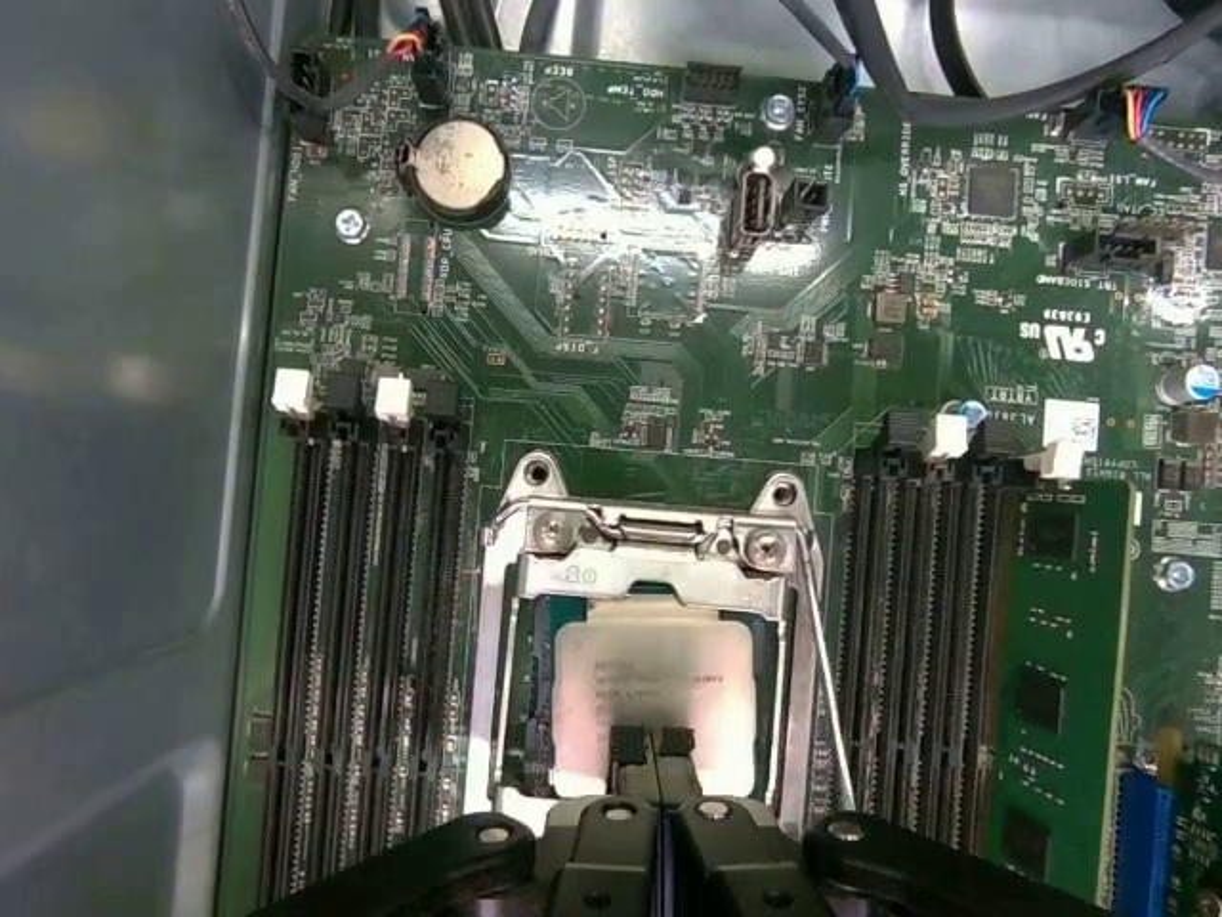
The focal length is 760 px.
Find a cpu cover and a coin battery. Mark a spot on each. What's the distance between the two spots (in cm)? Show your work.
Cpu cover: pixel (646, 570), depth ≈ 16.3 cm
Coin battery: pixel (455, 165), depth ≈ 16.5 cm
Offset in the image plane ≈ 9.8 cm
Depth offset = 16.5 − 16.3 = 0.2 cm
Distance = √(offset in the image plane² + depth offset²) = √(9.8² + 0.2²) = 9.8 cm
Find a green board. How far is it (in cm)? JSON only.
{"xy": [631, 325], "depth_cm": 17.2}
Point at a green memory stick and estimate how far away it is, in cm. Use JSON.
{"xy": [1070, 650], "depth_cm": 14.8}
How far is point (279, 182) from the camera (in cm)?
16.9
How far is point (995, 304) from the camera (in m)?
0.17
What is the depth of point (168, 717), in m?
0.14
